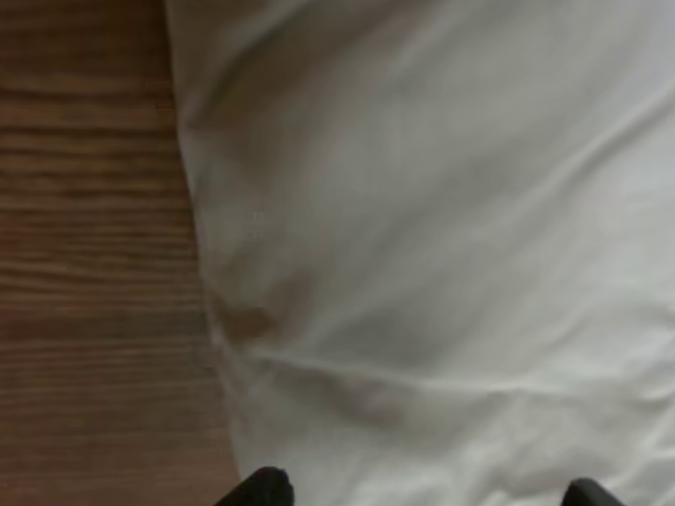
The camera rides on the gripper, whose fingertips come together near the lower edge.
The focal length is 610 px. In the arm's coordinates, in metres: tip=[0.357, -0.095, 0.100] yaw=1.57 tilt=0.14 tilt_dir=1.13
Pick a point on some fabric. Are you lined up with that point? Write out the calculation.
Fabric: at (608, 182)
Spot straight below the gripper: (394, 299)
Gap right in the picture ≈ 0.052 m
Gap up in the picture ≈ 0.026 m
Picture right, in the arm's axes = (cos(yaw), sin(yaw)) = (cos(1.57), sin(1.57)) = (0.001, 1.000)
Picture up, in the arm's axes = (-sin(yaw), cos(yaw)) = (-1.000, 0.001)
Move = gap right × picture right + gap up × picture up = 0.052 × (0.001, 1.000) + 0.026 × (-1.000, 0.001) = (-0.026, 0.052) m
New position = tip + move = (0.357, -0.095) + (-0.026, 0.052) = (0.331, -0.043) m
Length of the move = √((-0.026)² + 0.052²) = 0.058 m
Lined up (within 0.02 m)? 0.058 ≥ 0.02, so no
